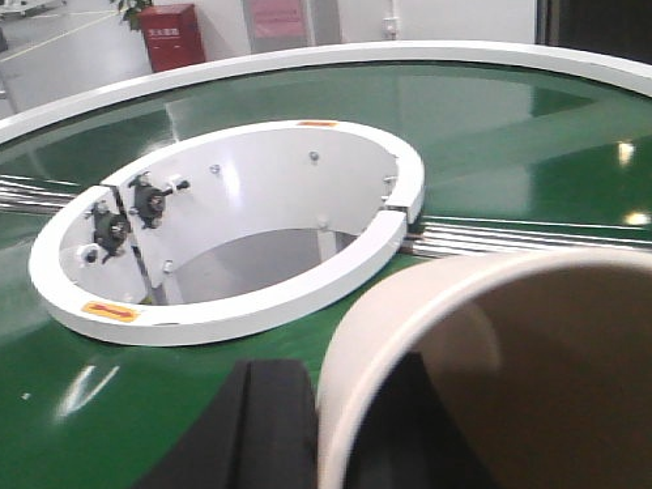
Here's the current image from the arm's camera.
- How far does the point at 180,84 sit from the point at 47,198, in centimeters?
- Around 59.1 centimeters.
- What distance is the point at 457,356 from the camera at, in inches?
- Around 7.2 inches.
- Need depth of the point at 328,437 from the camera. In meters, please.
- Around 0.093 meters.
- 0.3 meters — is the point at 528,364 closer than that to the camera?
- Yep.
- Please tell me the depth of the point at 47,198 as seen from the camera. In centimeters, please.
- Around 119.5 centimeters.
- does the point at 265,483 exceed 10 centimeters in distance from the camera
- Nope.
